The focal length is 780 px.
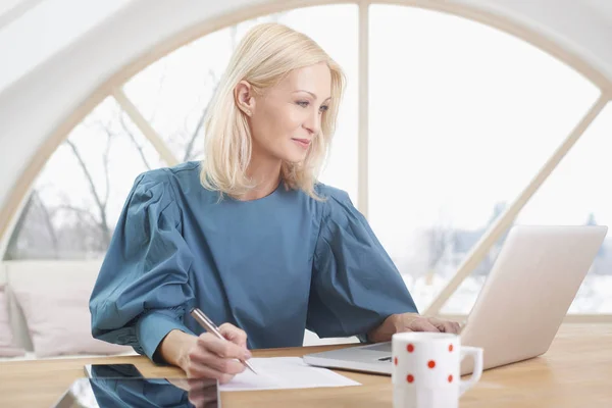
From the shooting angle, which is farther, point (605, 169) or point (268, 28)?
point (605, 169)

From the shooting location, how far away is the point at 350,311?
196 cm

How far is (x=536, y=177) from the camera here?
15.4 feet

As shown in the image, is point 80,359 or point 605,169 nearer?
point 80,359

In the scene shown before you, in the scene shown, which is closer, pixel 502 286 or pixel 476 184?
pixel 502 286

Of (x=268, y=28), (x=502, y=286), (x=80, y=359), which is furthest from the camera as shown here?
(x=268, y=28)

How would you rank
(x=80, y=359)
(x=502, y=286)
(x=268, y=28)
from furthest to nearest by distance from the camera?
(x=268, y=28) > (x=80, y=359) > (x=502, y=286)

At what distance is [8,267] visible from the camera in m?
3.52

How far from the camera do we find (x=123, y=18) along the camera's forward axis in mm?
4277

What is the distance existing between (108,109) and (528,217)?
2.56 meters

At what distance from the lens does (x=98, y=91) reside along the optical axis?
14.6 ft

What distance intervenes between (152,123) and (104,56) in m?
0.47

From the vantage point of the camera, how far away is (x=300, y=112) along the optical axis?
1976 millimetres

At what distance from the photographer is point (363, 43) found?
15.0 ft

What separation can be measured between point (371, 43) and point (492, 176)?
3.54 ft

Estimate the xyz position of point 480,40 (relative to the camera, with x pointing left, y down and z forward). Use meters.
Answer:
(-1.06, -0.99, 4.74)

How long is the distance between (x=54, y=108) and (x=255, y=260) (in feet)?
9.14

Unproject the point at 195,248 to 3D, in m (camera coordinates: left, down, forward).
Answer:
(0.27, 0.11, 1.90)

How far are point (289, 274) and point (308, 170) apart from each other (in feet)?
0.95

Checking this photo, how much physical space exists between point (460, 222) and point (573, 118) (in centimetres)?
93

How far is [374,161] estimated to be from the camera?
15.2 ft

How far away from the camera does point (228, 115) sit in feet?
6.57

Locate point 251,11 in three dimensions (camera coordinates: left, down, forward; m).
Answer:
(0.31, -1.11, 4.51)
